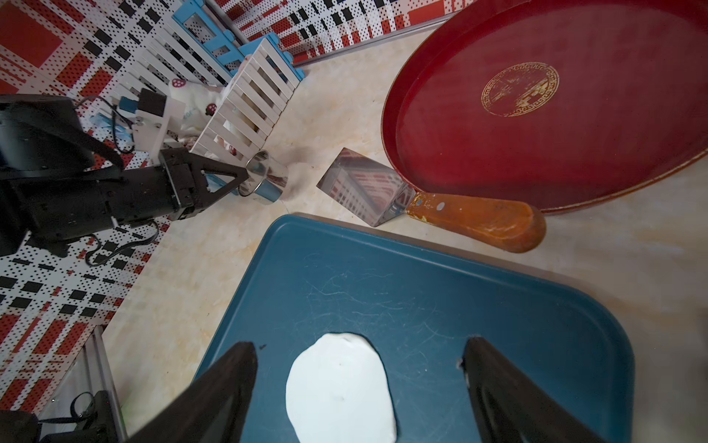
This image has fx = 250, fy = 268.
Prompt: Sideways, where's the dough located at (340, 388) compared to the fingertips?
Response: 0.014 metres left

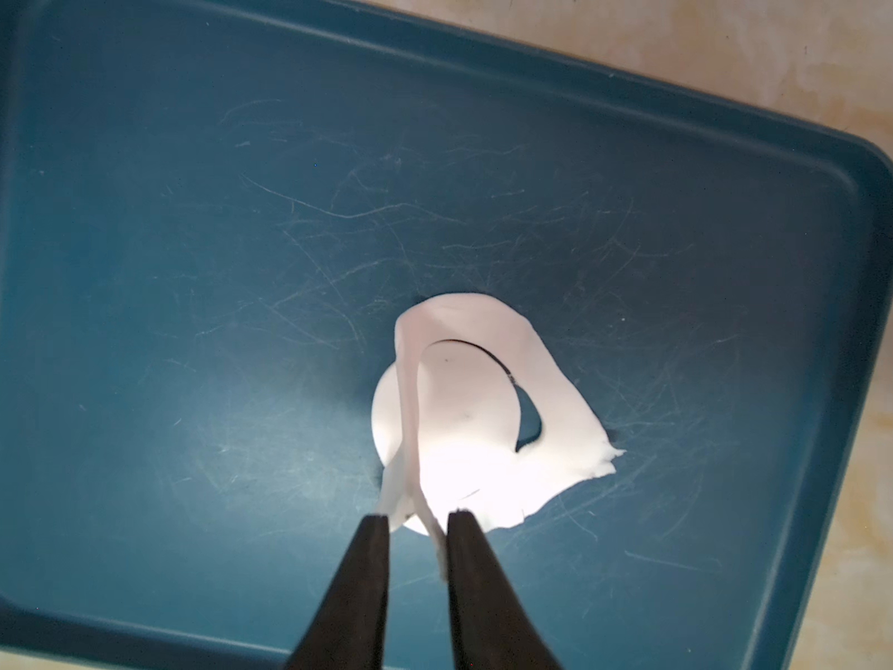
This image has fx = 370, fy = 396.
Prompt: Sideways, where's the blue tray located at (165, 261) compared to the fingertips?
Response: 0.104 metres left

